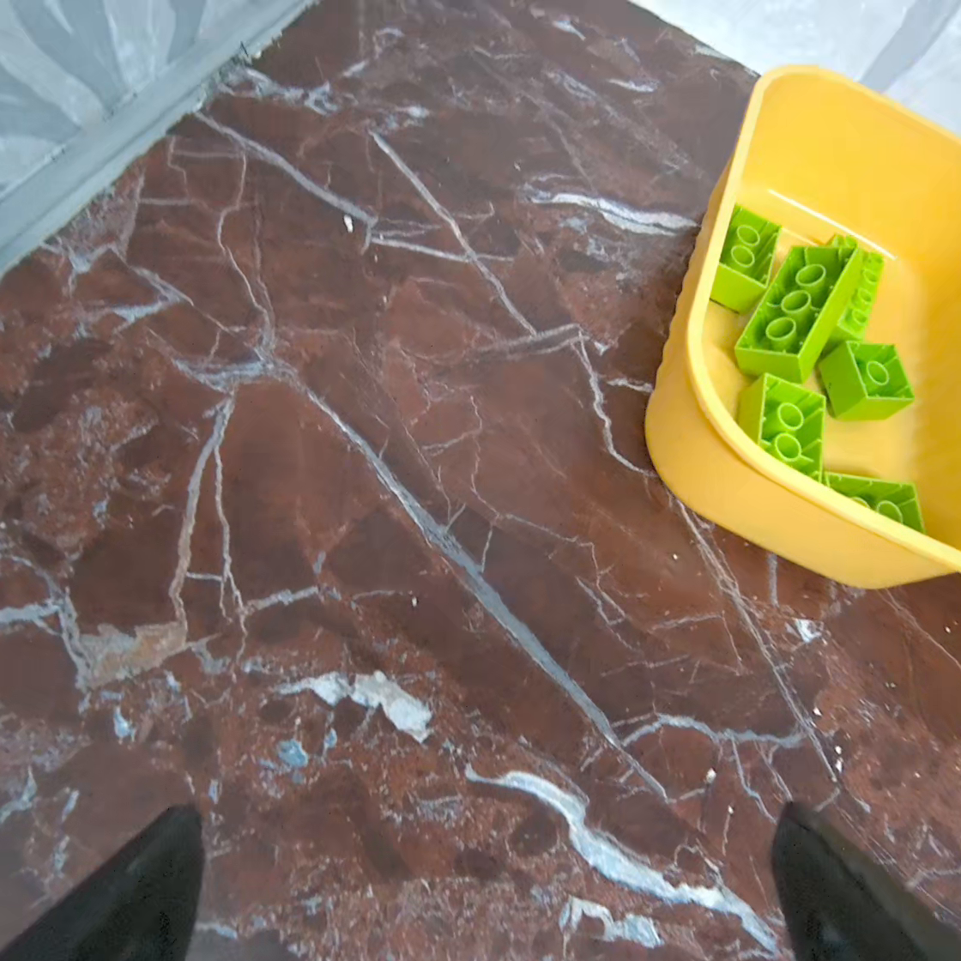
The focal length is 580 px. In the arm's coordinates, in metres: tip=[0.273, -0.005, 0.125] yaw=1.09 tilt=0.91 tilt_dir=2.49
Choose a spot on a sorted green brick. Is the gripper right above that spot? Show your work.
Sorted green brick: pixel (863, 377)
Spot straight below the gripper: (407, 817)
Gap right in the image ≈ 0.216 m
Gap up in the image ≈ 0.181 m
Image right, in the arm's axes = (cos(yaw), sin(yaw)) = (cos(1.09), sin(1.09)) = (0.462, 0.887)
Image up, in the arm's axes = (-sin(yaw), cos(yaw)) = (-0.887, 0.462)
Move = gap right · image right + gap up · image up = 0.216 · (0.462, 0.887) + 0.181 · (-0.887, 0.462) = (-0.061, 0.275) m
New position = tip + move = (0.273, -0.005) + (-0.061, 0.275) = (0.212, 0.270) m
Length of the move = √((-0.061)² + 0.275²) = 0.282 m
Lined up (within 0.02 m)? 0.282 ≥ 0.02, so no
